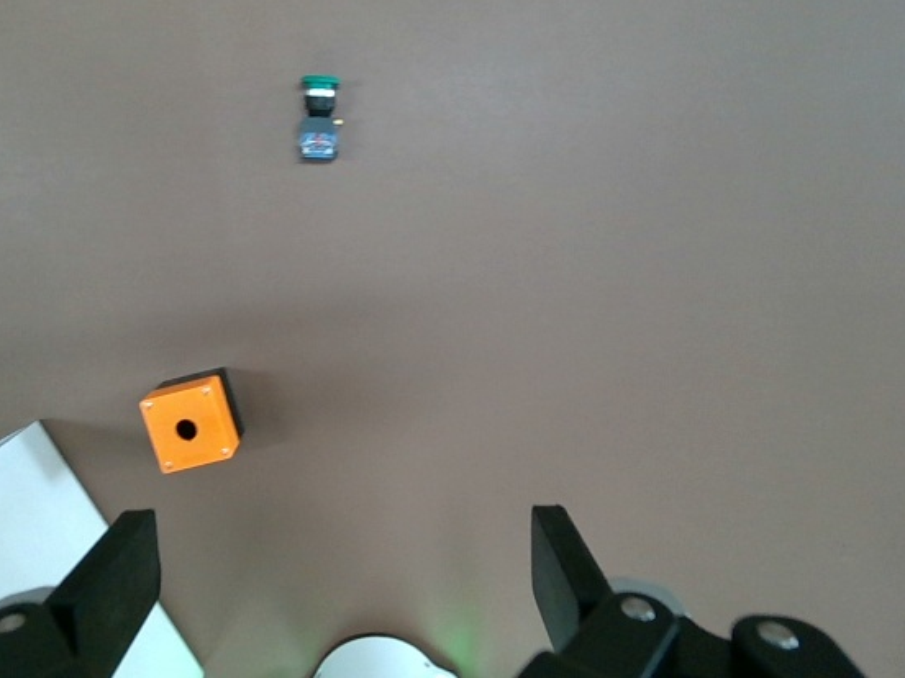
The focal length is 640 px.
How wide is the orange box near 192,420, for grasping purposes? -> I'd put it at 0.084 m.
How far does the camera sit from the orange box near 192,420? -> 0.616 m, roughly.
